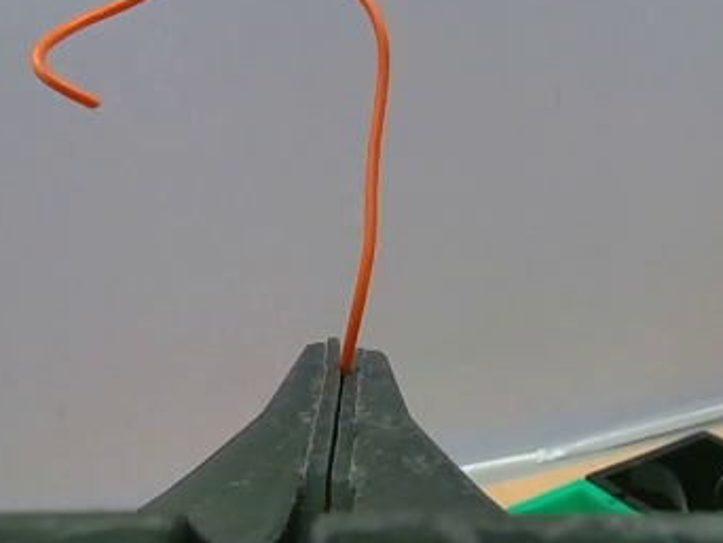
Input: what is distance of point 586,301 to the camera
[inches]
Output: about 30 in
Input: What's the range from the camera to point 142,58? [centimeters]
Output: about 59 cm
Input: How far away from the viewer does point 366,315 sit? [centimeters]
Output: about 70 cm
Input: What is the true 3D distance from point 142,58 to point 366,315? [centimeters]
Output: about 27 cm
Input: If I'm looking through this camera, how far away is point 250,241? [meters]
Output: about 0.65 m
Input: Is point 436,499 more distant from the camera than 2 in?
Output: yes
